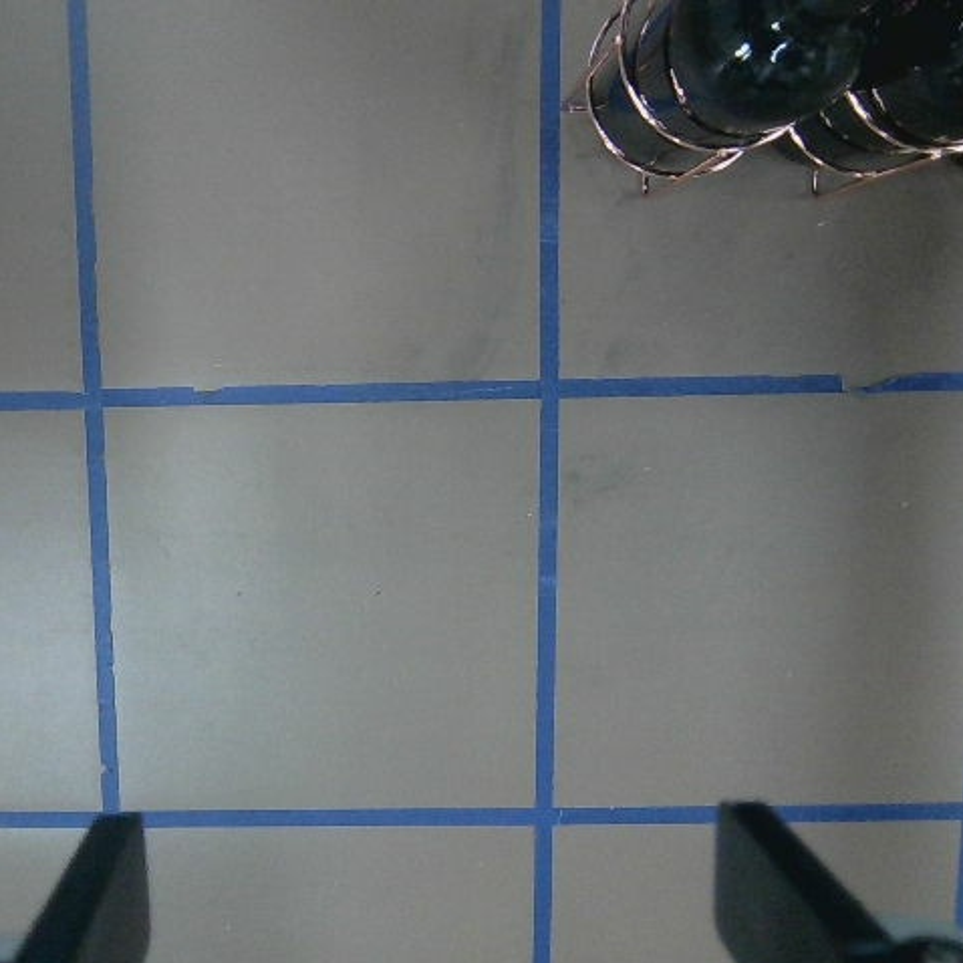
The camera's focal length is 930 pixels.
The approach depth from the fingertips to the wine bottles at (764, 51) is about 0.166 m.
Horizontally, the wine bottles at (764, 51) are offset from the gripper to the right.
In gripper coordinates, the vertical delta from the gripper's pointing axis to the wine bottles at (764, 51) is 0.188 m up.
